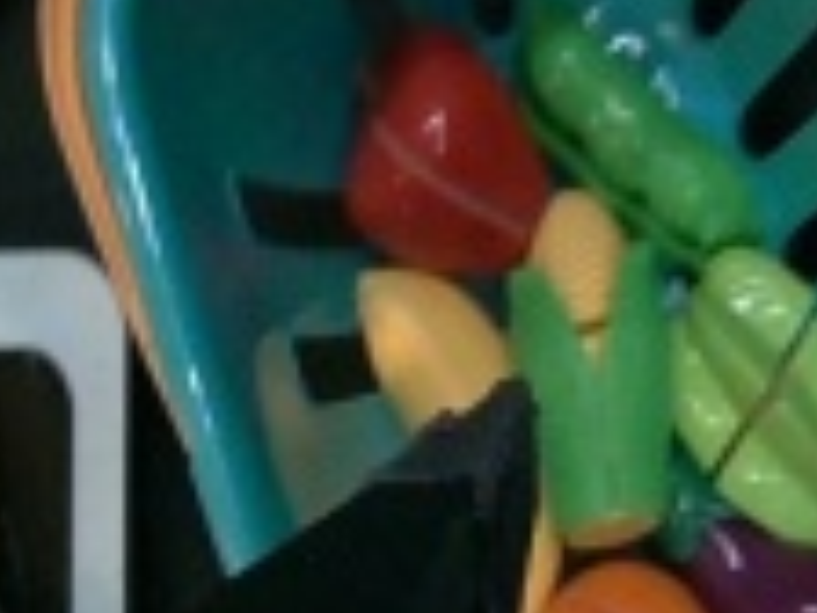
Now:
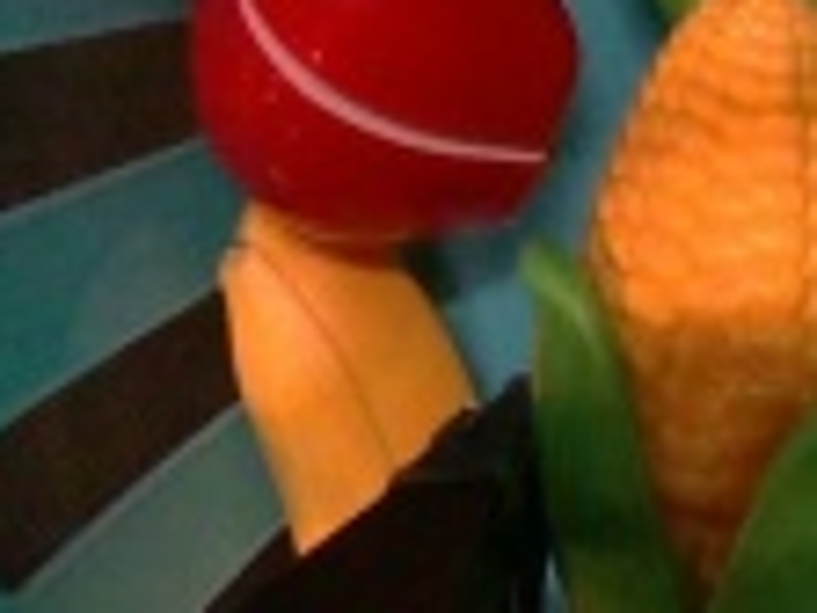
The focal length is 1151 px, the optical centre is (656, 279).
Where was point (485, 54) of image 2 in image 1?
[505, 144]
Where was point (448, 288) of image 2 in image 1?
[502, 304]
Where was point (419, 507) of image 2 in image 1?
on the gripper
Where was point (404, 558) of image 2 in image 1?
on the gripper
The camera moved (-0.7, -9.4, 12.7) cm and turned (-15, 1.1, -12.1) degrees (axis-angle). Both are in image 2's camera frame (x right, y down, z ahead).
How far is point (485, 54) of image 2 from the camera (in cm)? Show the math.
In image 1: (505, 144)
Lens distortion: small, but non-square pixels can throw off triangulation
Depth by eye ≈ 17.6 cm
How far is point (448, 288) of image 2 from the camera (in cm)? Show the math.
In image 1: (502, 304)
Lens distortion: small
Corrected for the turn = (502, 304) rotated by (15, -1.1, 12.1) degrees = (505, -38)
Disparity in y = -38 − 288 = -326 px
Pixels from centre = -38 − 279 = -317 px
Depth = (focal length × move down − pixels from centre × move ahead) / disparity = (1151 × (-9.4) − (-317) × 12.7) / (-326) = (-10819.4 − (-4025.9)) / (-326) = -6793.5 / (-326) = 20.8 cm
